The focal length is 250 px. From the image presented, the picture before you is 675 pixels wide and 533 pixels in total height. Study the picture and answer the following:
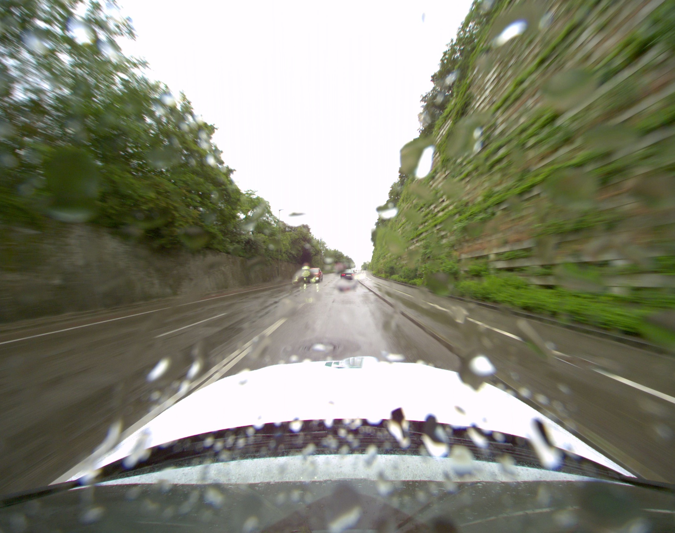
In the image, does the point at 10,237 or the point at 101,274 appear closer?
the point at 10,237

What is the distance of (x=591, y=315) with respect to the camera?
5228mm

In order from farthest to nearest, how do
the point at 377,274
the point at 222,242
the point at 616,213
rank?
the point at 377,274, the point at 222,242, the point at 616,213

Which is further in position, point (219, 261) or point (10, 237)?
point (219, 261)

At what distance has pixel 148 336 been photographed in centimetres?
579

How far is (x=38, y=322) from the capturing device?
703 centimetres

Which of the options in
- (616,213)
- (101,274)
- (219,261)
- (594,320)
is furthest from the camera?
(219,261)

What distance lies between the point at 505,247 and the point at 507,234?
1.50 ft

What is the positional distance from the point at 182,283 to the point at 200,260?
2.37 m

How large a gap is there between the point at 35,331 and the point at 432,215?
801 inches

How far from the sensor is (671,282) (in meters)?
4.58

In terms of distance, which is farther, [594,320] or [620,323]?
[594,320]

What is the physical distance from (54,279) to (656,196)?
51.3ft

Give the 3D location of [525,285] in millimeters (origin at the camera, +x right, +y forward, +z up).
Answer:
(5947, 8192, -668)

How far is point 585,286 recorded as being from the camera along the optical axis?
6.29 m

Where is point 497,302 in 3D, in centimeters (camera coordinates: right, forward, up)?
(508, 825, -122)

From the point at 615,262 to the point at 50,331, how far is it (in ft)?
45.2

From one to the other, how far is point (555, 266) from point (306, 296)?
35.4 ft

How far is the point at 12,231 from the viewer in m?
7.17

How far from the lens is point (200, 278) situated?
14.8m

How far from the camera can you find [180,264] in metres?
13.5

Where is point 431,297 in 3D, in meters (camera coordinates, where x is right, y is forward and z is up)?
(4.10, 11.58, -1.46)

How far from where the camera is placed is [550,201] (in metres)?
7.71
